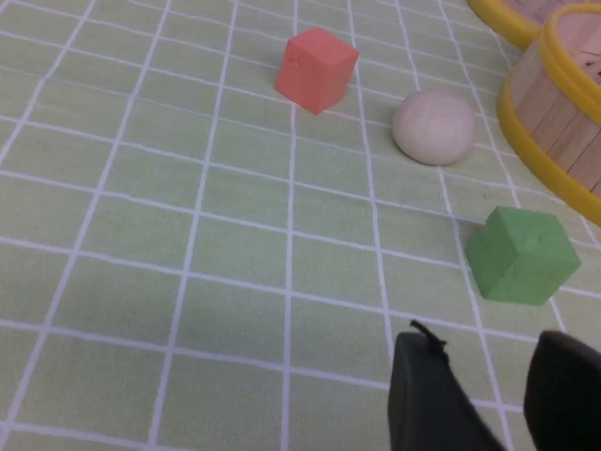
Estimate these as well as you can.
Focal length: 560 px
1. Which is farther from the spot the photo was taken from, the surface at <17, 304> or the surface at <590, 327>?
The surface at <590, 327>
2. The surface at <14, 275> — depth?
8.6 inches
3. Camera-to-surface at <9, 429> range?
7.1 inches
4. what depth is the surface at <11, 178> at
10.0 inches
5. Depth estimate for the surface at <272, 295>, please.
9.9 inches
